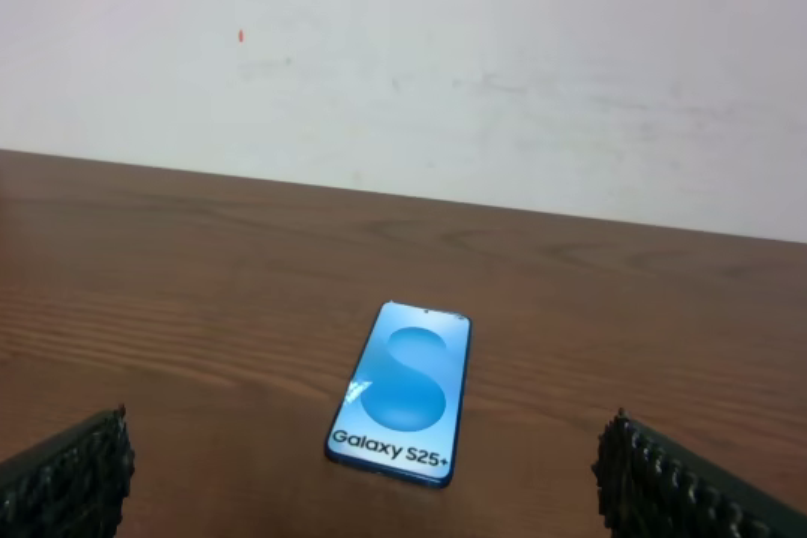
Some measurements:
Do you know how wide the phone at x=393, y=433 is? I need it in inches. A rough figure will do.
About 3 in.

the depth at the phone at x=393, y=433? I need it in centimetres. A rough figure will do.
About 29 cm.

